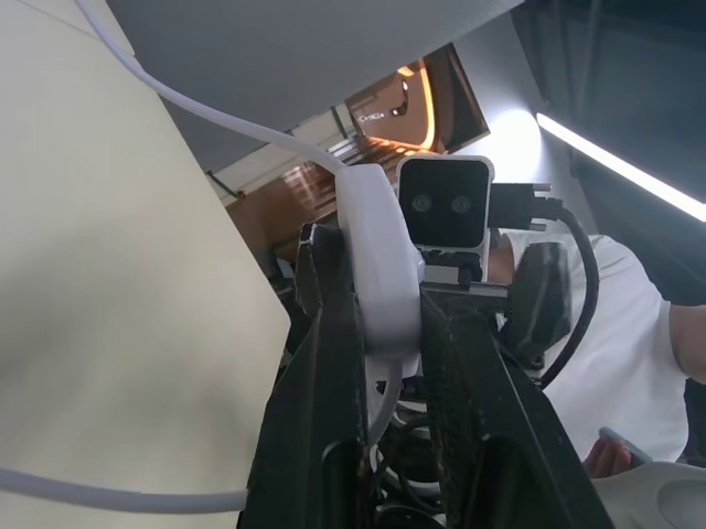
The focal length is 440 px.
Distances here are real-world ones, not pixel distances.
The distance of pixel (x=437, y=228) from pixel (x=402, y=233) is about 4.5 inches.
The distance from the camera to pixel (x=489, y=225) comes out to 8.1 inches.
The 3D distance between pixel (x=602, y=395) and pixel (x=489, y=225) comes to 32.3 inches.
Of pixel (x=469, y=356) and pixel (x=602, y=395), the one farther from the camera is pixel (x=602, y=395).
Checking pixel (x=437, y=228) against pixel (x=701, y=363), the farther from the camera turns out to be pixel (x=701, y=363).
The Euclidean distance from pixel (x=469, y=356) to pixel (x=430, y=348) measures 0.6 inches.
